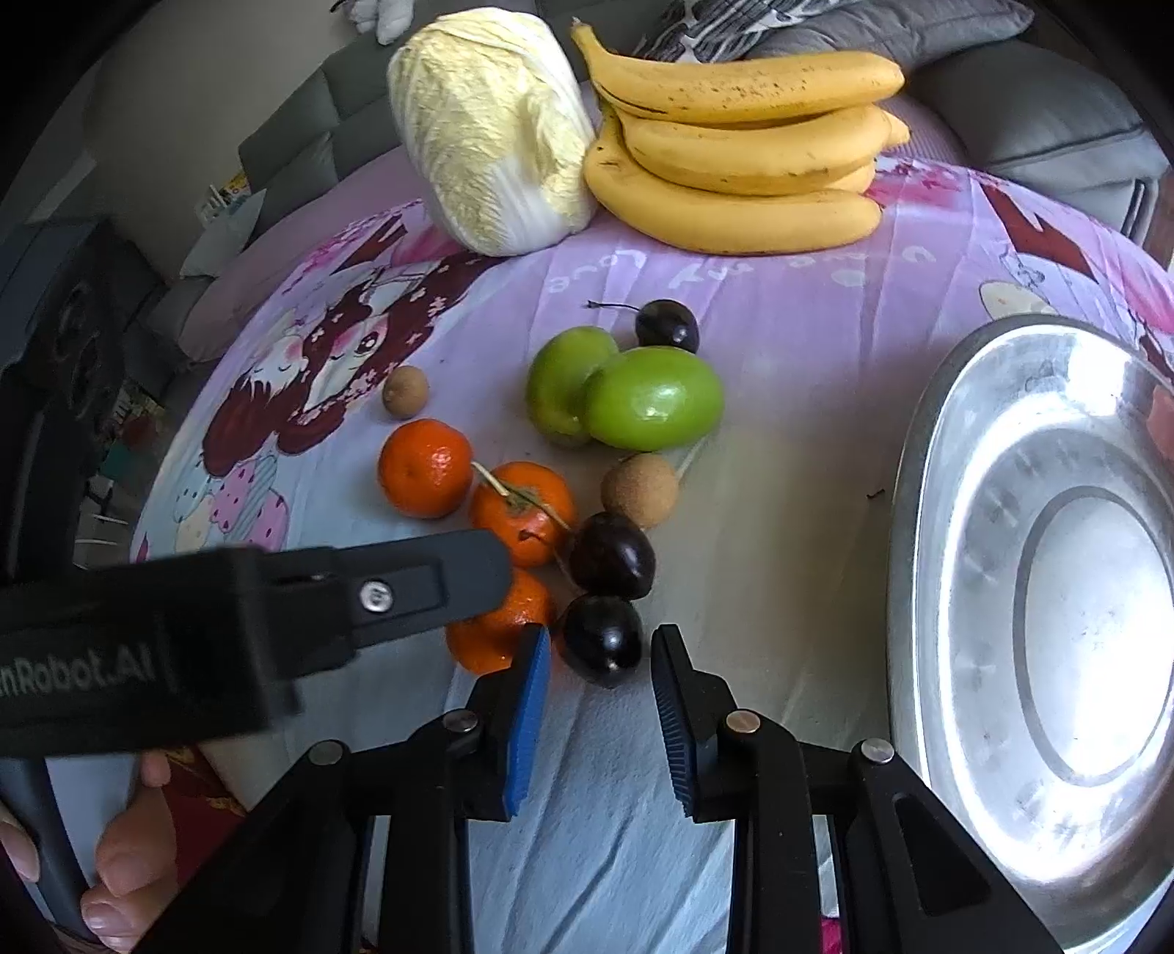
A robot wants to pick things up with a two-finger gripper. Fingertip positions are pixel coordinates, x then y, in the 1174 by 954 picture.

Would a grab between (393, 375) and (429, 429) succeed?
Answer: Yes

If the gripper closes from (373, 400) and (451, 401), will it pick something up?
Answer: Yes

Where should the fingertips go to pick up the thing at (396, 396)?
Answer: [[379, 430], [444, 365]]

